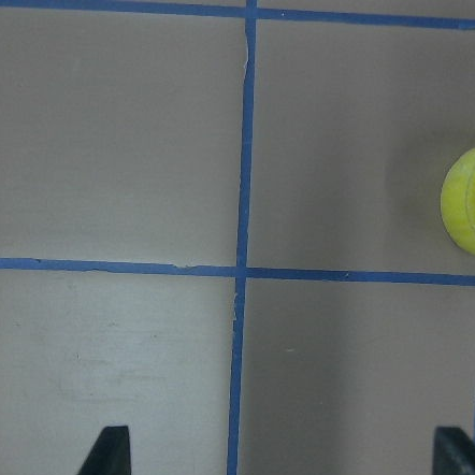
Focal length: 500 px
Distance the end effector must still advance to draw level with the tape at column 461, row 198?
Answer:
Looks like 28.5 centimetres.
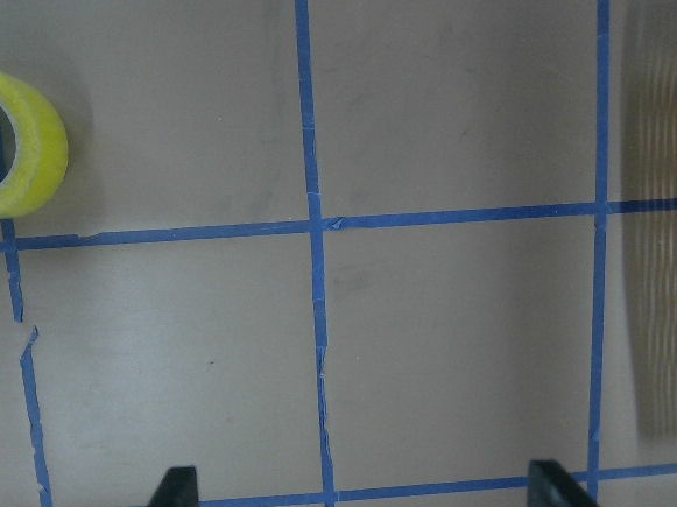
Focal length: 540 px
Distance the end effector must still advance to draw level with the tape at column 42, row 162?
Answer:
Looks like 23.3 centimetres.
